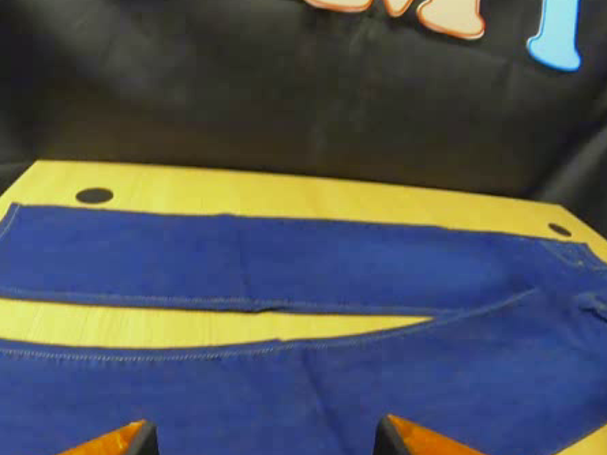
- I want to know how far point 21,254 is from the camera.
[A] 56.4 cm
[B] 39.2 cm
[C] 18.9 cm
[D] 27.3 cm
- [B]
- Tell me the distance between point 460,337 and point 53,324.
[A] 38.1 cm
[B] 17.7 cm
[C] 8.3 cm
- [A]
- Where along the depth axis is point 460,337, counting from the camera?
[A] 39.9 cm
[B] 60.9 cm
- [A]
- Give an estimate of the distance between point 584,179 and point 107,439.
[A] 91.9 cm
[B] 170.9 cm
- [A]
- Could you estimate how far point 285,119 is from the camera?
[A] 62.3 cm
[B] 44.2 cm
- [A]
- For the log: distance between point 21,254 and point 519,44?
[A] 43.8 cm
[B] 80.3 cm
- [B]
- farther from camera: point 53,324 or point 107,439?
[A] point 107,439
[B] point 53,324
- [B]
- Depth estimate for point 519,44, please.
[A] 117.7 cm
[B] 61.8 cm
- [B]
